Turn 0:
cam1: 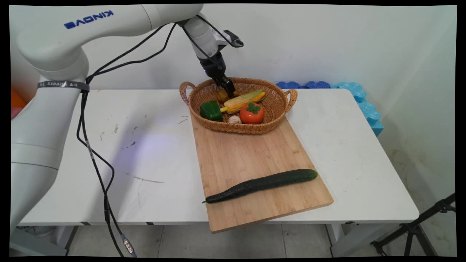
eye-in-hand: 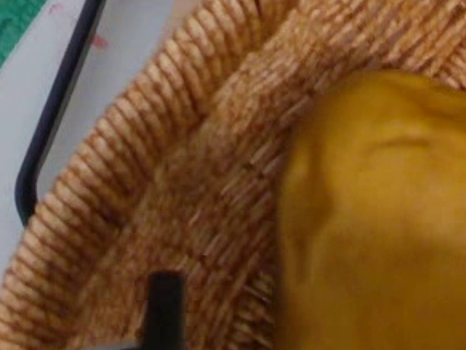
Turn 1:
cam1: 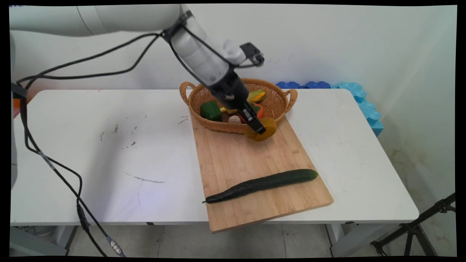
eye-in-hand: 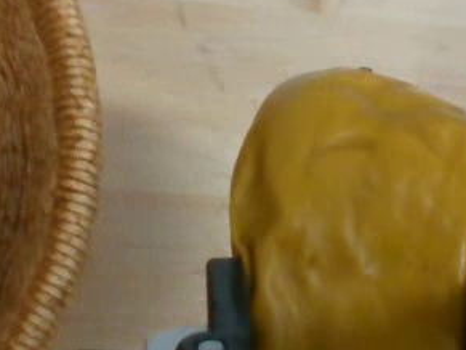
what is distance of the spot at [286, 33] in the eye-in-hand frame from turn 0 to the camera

Close to 20.2 centimeters.

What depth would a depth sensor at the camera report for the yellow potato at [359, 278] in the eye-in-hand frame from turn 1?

Somewhere near 17.2 centimeters.

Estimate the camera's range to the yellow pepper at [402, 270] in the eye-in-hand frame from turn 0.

The camera is 18.7 centimeters from the yellow pepper at [402, 270] in the eye-in-hand frame from turn 0.

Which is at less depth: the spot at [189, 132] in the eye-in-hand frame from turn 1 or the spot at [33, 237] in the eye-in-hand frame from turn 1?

The spot at [33, 237] in the eye-in-hand frame from turn 1 is the nearer one.

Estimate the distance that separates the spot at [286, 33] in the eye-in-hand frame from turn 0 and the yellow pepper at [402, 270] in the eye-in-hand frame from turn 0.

5.4 centimeters or so.

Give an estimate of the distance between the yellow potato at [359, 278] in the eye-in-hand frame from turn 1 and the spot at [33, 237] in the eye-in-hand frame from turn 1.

Close to 15.4 centimeters.

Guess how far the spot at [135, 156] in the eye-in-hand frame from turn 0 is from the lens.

Estimated at 19.2 centimeters.

